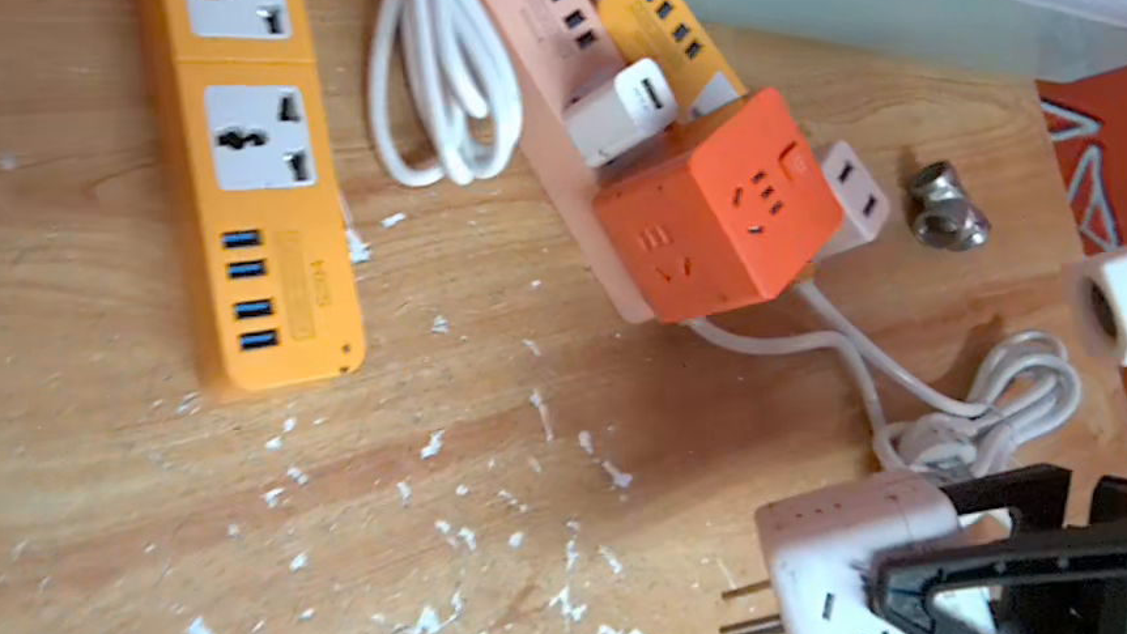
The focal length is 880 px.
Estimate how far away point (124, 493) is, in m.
0.28
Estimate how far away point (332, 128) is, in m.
0.34
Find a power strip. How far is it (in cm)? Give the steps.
Location: (224, 12)
Edge pixels: (166, 151), (325, 123)
Size in the image = sqrt((325 - 166)^2 + (151 - 123)^2) = 161 px
Real size: about 5.4 cm
Depth = focal length * real size / size in the image = 880 * 5.4 / 161 = 29.5 cm
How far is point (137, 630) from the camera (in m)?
0.28
